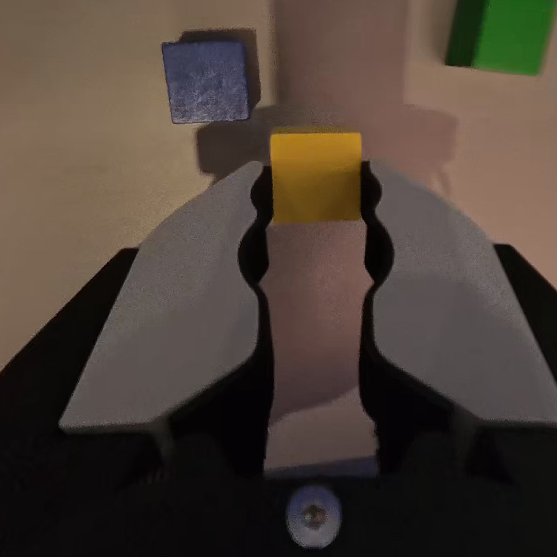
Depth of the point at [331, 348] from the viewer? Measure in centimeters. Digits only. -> 21.7
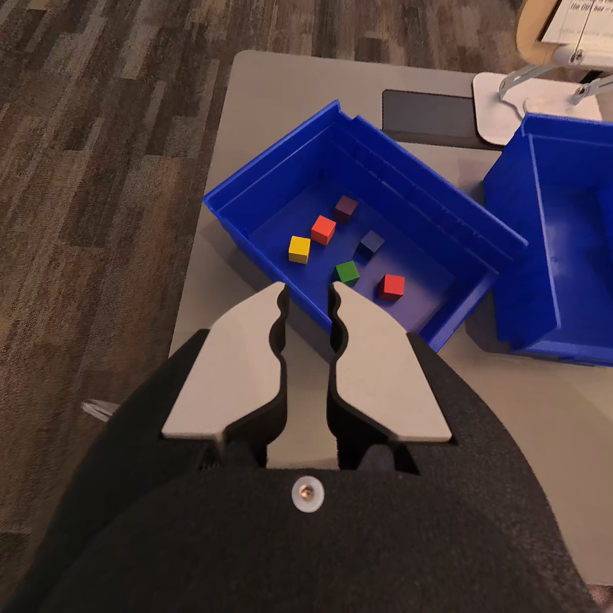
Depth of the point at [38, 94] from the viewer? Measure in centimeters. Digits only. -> 140.3
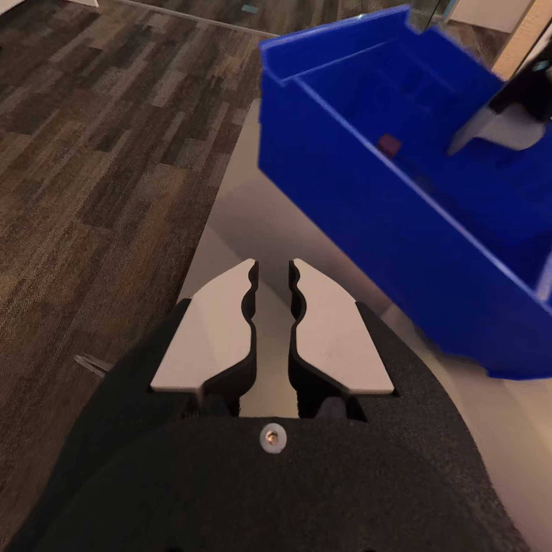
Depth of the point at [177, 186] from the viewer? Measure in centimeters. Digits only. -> 132.5
